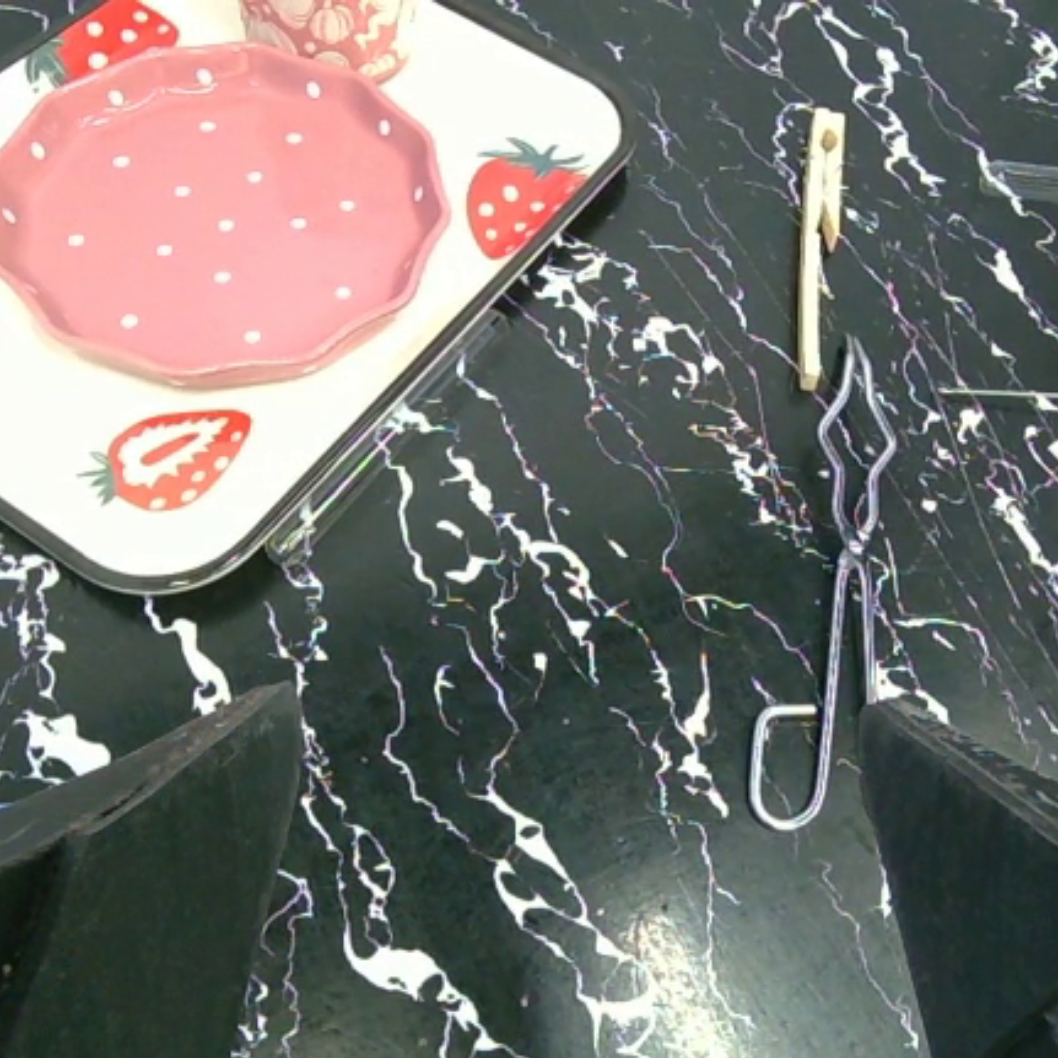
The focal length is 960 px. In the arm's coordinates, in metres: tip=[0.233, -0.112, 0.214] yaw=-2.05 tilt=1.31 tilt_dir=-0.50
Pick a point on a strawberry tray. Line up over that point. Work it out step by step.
Strawberry tray: pixel (148, 484)
Where the gripper would land: (524, 907)
Gap right in the picture ≈ -0.159 m
Gap up in the picture ≈ 0.155 m
Picture right, in the arm's axes = (cos(yaw), sin(yaw)) = (cos(-2.05), sin(-2.05)) = (-0.461, -0.887)
Picture up, in the arm's axes = (-sin(yaw), cos(yaw)) = (0.887, -0.461)
Move = gap right × picture right + gap up × picture up = -0.159 × (-0.461, -0.887) + 0.155 × (0.887, -0.461) = (0.211, 0.070) m
Target = tip + move = (0.233, -0.112) + (0.211, 0.070) = (0.444, -0.042) m
Length of the move = √(0.211² + 0.070²) = 0.222 m
Lined up before the move (within 0.02 m)? 0.222 ≥ 0.02, so no
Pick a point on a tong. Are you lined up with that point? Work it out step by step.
Tong: pixel (857, 526)
Where the gripper would land: (524, 907)
Gap right in the picture ≈ 0.136 m
Gap up in the picture ≈ 0.162 m
Picture right, in the arm's axes = (cos(yaw), sin(yaw)) = (cos(-2.05), sin(-2.05)) = (-0.461, -0.887)
Picture up, in the arm's axes = (-sin(yaw), cos(yaw)) = (0.887, -0.461)
Move = gap right × picture right + gap up × picture up = 0.136 × (-0.461, -0.887) + 0.162 × (0.887, -0.461) = (0.081, -0.195) m
Target = tip + move = (0.233, -0.112) + (0.081, -0.195) = (0.314, -0.307) m
Length of the move = √(0.081² + (-0.195)²) = 0.211 m
Lined up (within 0.02 m)? 0.211 ≥ 0.02, so no
